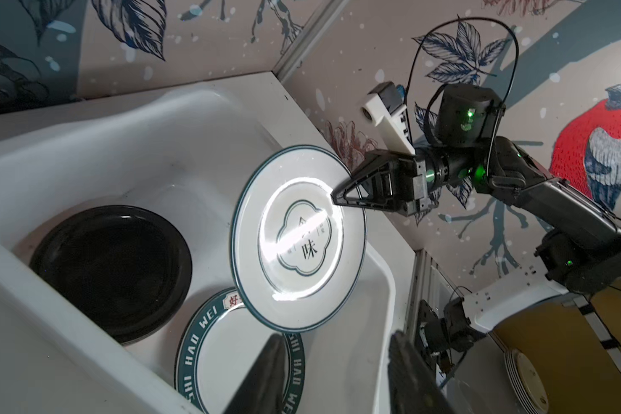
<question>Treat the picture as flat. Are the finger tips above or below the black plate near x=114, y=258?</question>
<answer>The finger tips appear below the black plate near x=114, y=258 in the picture.</answer>
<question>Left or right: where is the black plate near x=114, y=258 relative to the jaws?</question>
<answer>Left, I think.</answer>
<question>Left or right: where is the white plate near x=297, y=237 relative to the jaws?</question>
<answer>Left, I think.</answer>
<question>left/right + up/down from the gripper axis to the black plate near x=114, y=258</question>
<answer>In the gripper frame, pointing the fingers straight at the black plate near x=114, y=258 calls for a shift of 25.2 cm to the left and 13.4 cm down.</answer>
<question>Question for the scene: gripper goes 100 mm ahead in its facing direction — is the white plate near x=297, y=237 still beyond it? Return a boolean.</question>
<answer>true</answer>
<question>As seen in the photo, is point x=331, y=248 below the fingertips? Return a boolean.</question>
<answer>False.</answer>
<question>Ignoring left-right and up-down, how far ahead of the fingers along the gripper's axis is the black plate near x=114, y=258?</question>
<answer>19.8 cm more.</answer>
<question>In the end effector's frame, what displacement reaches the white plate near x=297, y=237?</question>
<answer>Shift 3.9 cm to the left, 9.9 cm down and 18.7 cm forward.</answer>
